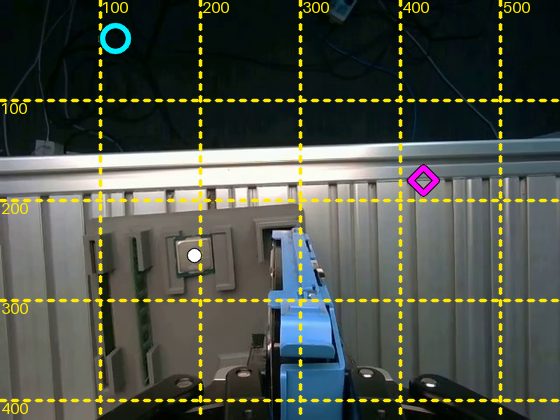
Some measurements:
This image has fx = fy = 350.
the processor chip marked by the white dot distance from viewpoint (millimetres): 327
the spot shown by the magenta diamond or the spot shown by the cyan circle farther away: spot shown by the cyan circle
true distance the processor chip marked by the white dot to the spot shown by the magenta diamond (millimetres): 240
